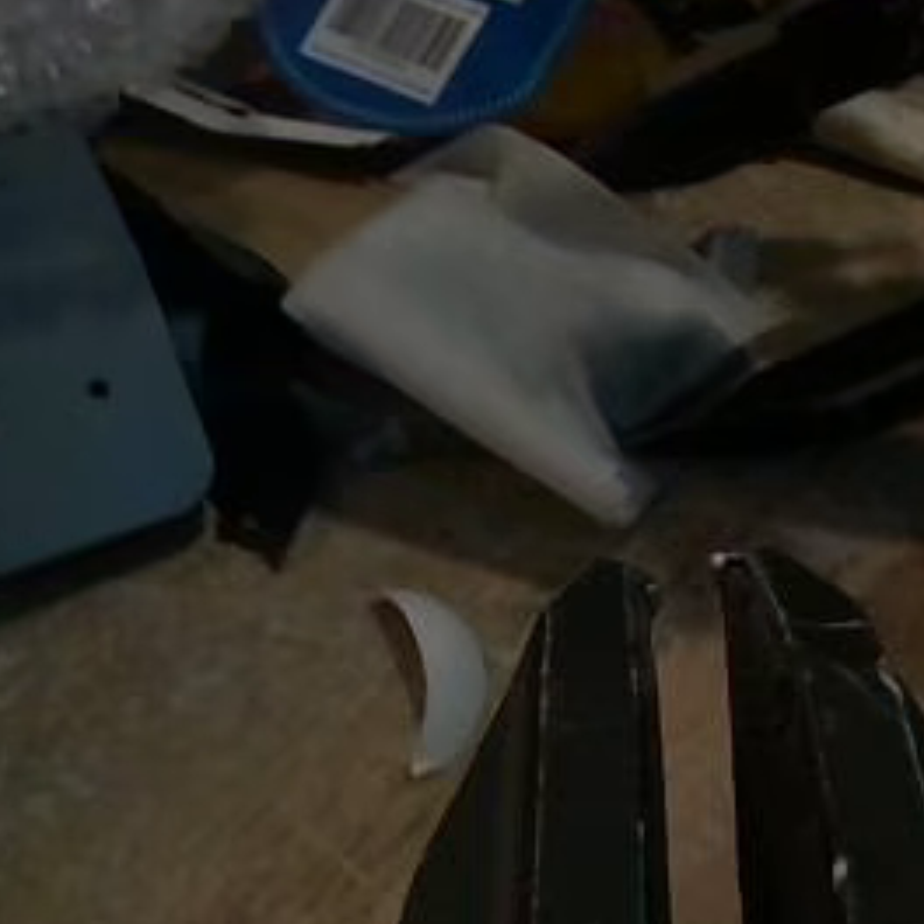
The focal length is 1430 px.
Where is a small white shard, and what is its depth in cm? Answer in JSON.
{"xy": [446, 673], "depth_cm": 23.5}
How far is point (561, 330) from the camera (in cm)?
25.1
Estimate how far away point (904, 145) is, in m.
0.339
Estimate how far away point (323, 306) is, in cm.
23.6
